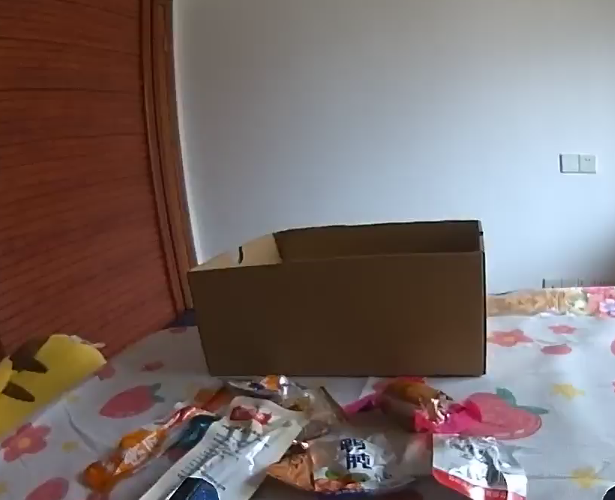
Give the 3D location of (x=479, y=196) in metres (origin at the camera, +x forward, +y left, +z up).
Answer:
(2.006, -0.767, 0.262)

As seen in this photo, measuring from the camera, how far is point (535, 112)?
1845mm

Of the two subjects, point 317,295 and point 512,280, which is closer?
point 317,295

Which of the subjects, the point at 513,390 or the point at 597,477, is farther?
the point at 513,390

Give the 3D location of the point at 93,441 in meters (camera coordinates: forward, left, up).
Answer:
(0.391, 0.218, -0.170)

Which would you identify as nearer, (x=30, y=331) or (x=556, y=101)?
(x=30, y=331)

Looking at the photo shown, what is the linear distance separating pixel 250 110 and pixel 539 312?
1687mm

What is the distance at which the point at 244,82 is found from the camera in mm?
2240

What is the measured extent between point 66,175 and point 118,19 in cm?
50.5

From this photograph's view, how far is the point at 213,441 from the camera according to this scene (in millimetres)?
323

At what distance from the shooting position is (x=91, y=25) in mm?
1045

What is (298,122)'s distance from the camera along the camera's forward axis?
219.7 cm

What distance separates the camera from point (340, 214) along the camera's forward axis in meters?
2.232

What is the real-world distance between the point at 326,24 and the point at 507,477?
7.211ft

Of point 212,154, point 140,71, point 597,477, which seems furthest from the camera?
point 212,154

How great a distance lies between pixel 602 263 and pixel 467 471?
2064 mm

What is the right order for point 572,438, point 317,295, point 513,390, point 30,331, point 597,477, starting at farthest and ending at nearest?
point 30,331
point 317,295
point 513,390
point 572,438
point 597,477

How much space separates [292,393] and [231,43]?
86.83 inches

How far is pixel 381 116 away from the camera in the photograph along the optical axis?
2.073 m

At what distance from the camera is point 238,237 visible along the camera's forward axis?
95.63 inches

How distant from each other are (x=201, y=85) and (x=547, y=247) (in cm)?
191.2

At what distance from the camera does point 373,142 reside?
2.111 m

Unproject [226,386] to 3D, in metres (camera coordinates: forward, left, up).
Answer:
(0.414, 0.079, -0.123)
